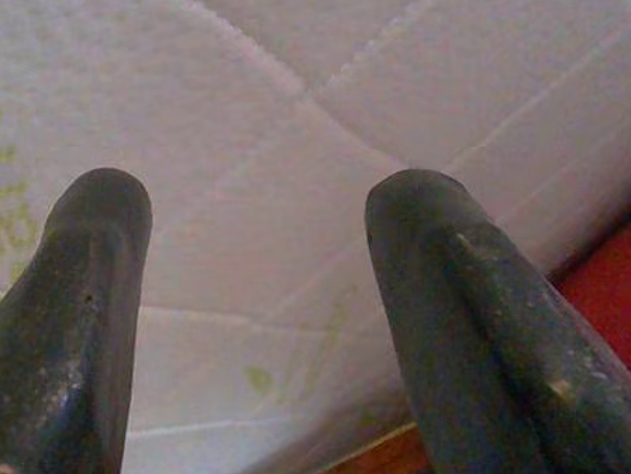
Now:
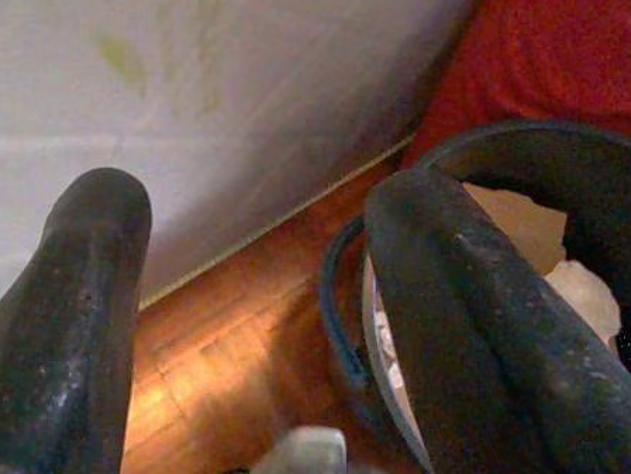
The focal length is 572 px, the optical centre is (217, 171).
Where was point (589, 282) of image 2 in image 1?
out of view
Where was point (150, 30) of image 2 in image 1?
[291, 353]
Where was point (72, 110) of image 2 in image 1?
[213, 402]
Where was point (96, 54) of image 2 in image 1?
[249, 370]
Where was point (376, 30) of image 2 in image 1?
hidden
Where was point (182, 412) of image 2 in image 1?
out of view
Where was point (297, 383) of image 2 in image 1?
out of view
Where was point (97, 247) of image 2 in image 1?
on the gripper
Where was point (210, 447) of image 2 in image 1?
out of view
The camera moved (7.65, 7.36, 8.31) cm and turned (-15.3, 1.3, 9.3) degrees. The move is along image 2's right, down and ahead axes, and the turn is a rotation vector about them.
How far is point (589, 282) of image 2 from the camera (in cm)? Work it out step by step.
In image 1: out of view, so can't triangulate
Estimated depth: about 47.9 cm
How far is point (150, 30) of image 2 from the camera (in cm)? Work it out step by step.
In image 1: (291, 353)
Lens distortion: small
Without the rotation = (291, 353) rotated by (15.3, -1.3, -9.3) degrees = (290, 182)
Disparity in y = 182 - 30 = 152 px
Pixels from centre = 182 - 171 = 11 px
Depth = (focal length * move down - pixels from centre * move ahead) / disparity = (572 * 7.36 - 11 * 8.31) / 152 = (4209.92 - 91.41) / 152 = 4118.51 / 152 = 27.1 cm
